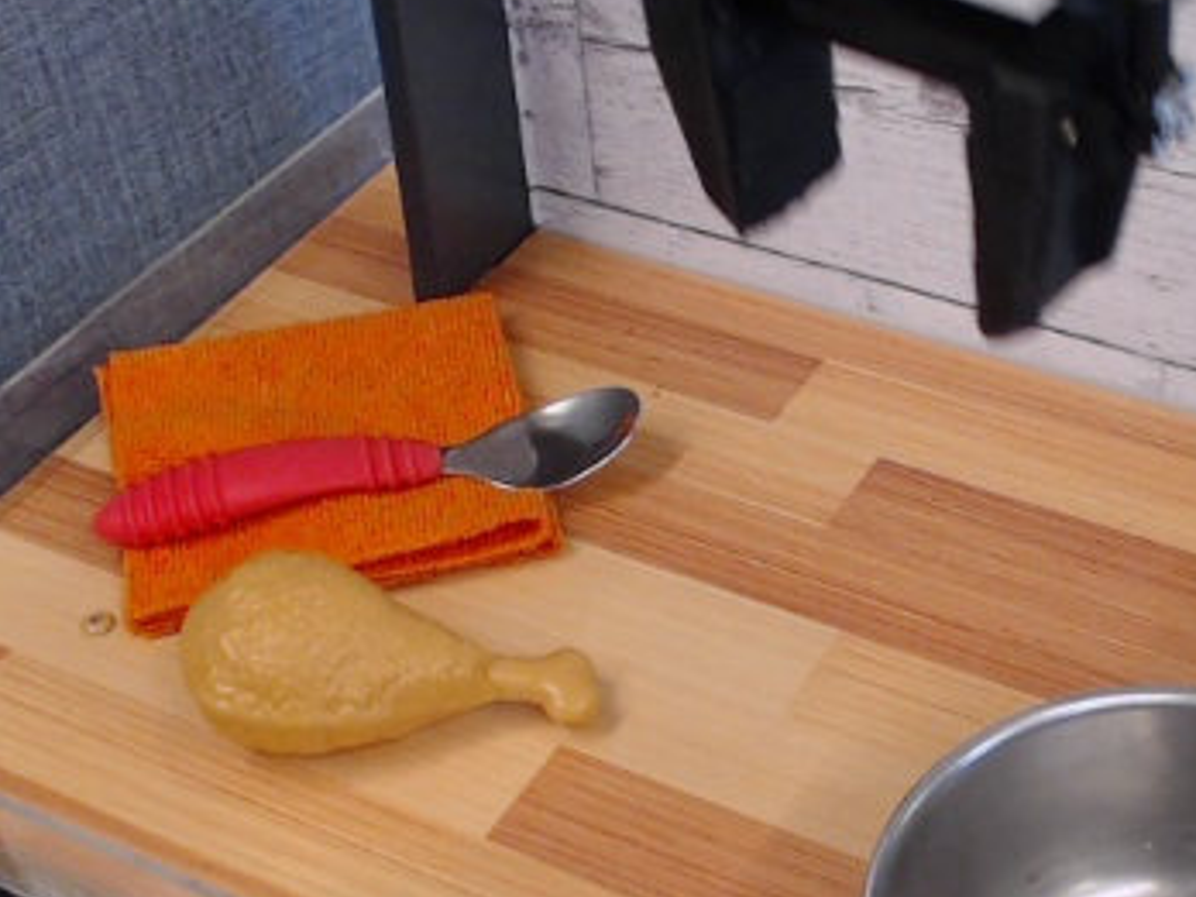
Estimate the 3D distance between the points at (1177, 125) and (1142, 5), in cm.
2.2
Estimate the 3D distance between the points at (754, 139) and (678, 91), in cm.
1.5
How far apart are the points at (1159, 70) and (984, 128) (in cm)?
2.6
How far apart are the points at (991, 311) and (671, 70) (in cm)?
6.6
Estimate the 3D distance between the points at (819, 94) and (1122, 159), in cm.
6.3
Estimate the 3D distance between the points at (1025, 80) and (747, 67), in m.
0.065
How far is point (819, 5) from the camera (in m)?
0.319
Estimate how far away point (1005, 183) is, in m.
0.304
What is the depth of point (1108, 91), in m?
0.292
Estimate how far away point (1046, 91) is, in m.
0.288
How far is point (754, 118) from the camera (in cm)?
34.5
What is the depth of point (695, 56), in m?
0.331
